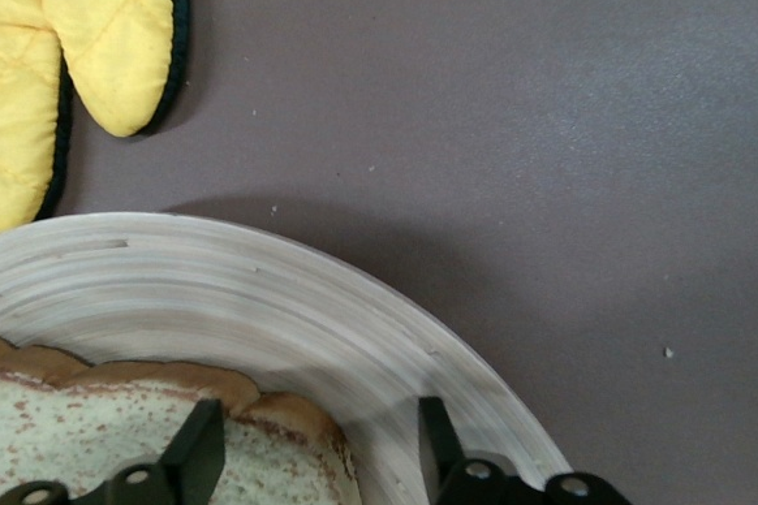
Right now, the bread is 10 centimetres from the gripper tips.
